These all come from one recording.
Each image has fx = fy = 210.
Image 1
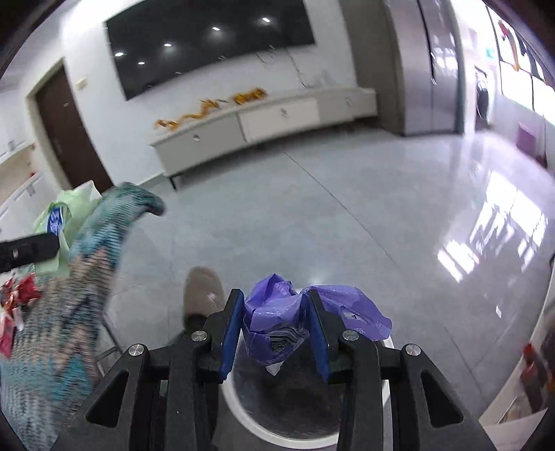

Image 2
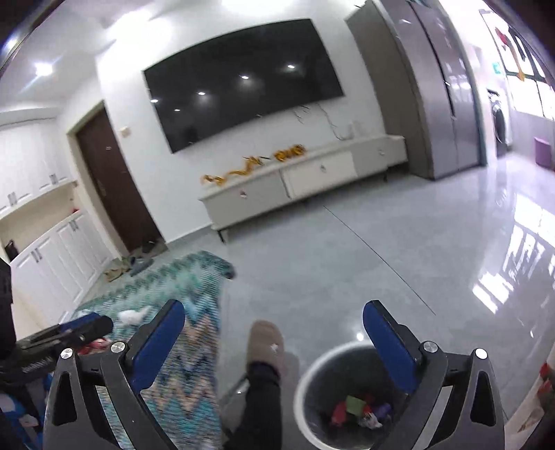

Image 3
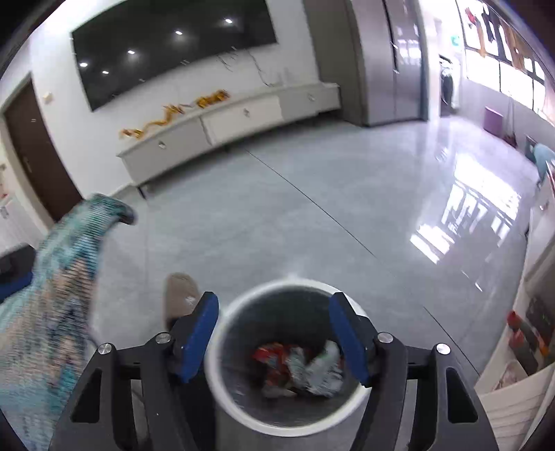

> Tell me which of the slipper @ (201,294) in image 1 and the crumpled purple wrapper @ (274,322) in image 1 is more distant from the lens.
I think the slipper.
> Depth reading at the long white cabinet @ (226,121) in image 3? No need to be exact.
1313 millimeters from the camera.
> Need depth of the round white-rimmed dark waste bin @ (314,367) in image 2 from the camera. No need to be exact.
375 millimeters.
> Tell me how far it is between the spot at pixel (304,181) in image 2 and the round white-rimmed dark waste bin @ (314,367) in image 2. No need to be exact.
Estimated: 1410 millimeters.
